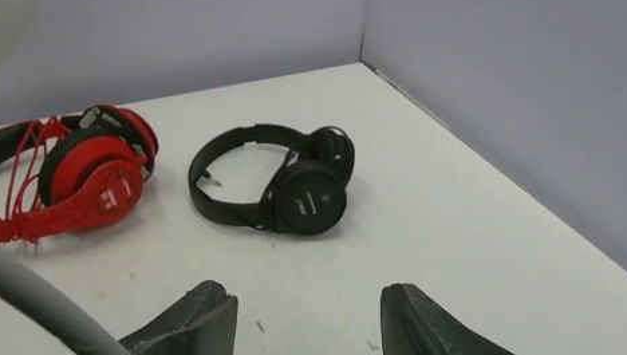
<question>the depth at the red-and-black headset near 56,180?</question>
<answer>The image puts the red-and-black headset near 56,180 at a depth of 0.495 meters.</answer>
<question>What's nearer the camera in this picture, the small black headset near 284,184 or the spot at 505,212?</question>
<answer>Measured from the camera, the closer of the small black headset near 284,184 and the spot at 505,212 is the small black headset near 284,184.</answer>
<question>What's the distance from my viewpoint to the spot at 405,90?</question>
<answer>The depth of the spot at 405,90 is 0.841 meters.</answer>
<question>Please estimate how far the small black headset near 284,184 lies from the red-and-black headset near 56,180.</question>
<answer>Between the small black headset near 284,184 and the red-and-black headset near 56,180, the distance is 0.195 meters.</answer>
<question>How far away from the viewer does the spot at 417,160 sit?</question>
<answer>The distance from the camera to the spot at 417,160 is 0.689 meters.</answer>
